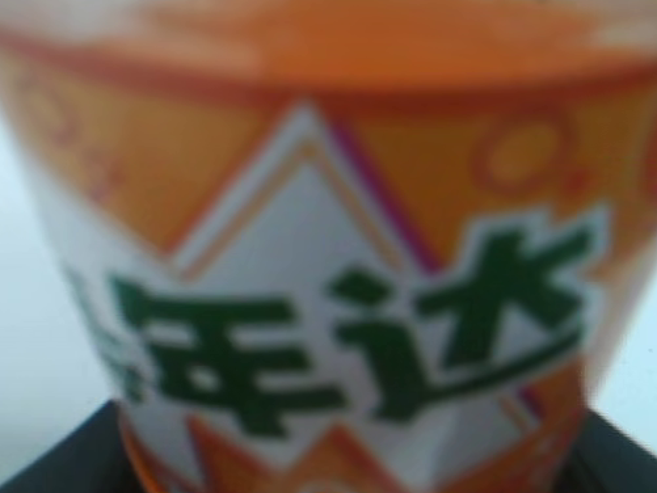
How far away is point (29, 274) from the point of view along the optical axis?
22.3 cm

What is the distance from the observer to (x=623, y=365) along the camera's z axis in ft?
0.656

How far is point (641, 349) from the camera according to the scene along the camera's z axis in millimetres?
205

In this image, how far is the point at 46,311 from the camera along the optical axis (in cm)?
21.2

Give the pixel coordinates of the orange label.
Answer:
[338,298]

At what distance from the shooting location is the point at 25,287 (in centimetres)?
21.9

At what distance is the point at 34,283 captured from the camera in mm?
220

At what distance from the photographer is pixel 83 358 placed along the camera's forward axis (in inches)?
7.91

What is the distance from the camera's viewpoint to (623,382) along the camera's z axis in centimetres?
19.7
